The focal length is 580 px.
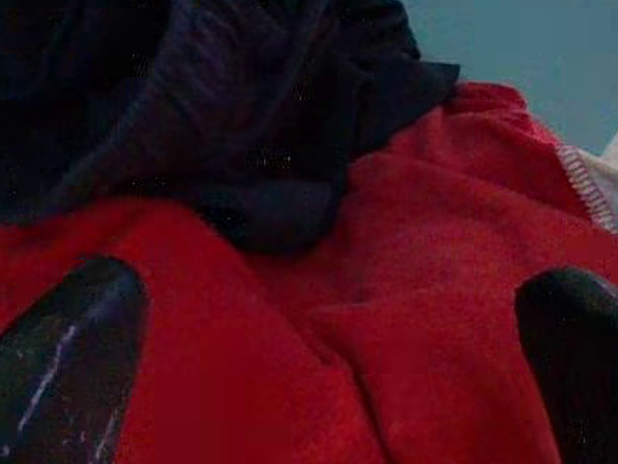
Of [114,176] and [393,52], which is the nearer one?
[114,176]

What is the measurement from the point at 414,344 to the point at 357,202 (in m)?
0.063

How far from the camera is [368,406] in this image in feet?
0.470

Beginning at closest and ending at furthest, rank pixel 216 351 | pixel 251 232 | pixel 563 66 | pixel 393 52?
pixel 216 351
pixel 251 232
pixel 393 52
pixel 563 66

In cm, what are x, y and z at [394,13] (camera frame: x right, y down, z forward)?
(3.7, -9.5, 25.7)

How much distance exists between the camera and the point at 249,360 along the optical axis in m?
0.145

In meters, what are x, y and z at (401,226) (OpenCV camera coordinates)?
(0.029, -0.002, 0.184)

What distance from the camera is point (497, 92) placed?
0.737ft

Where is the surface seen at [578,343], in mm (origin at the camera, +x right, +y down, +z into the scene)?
(39, 16, 84)

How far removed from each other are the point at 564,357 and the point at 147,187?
0.393 ft

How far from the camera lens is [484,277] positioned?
0.520 feet

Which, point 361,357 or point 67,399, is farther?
point 361,357

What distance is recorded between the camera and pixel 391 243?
0.180 meters

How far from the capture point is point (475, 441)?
12.9cm

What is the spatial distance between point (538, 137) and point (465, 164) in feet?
0.080

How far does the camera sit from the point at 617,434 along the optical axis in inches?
3.01

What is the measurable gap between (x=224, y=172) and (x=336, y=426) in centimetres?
8.3

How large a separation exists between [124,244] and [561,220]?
122 millimetres

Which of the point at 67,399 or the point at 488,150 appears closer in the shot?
the point at 67,399

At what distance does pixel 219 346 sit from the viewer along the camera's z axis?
0.147 meters

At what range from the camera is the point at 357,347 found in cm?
14.9

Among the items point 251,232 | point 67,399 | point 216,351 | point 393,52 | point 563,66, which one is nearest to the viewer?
point 67,399

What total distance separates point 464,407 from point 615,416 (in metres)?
0.060
